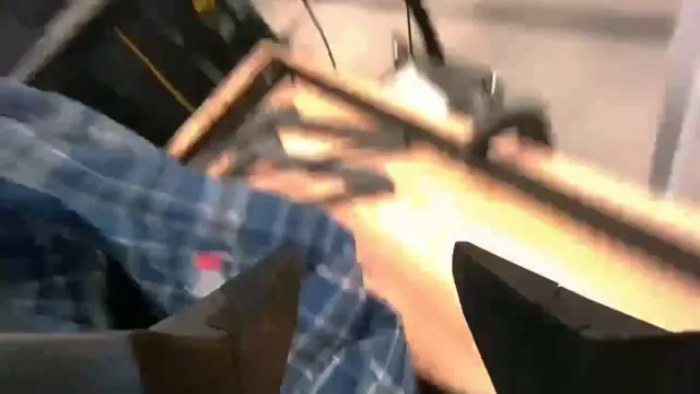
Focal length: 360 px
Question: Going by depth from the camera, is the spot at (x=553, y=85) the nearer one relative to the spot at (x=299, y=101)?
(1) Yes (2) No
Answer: 2

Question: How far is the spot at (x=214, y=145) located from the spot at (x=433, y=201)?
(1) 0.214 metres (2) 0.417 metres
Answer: 2

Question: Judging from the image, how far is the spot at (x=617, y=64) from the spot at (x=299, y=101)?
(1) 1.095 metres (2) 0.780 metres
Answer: 1

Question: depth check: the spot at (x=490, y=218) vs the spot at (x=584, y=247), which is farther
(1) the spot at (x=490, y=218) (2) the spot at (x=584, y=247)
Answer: 1

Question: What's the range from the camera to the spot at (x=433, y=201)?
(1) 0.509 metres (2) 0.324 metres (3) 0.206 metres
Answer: 2

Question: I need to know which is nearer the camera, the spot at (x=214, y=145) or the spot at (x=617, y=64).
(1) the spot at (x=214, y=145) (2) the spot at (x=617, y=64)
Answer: 1

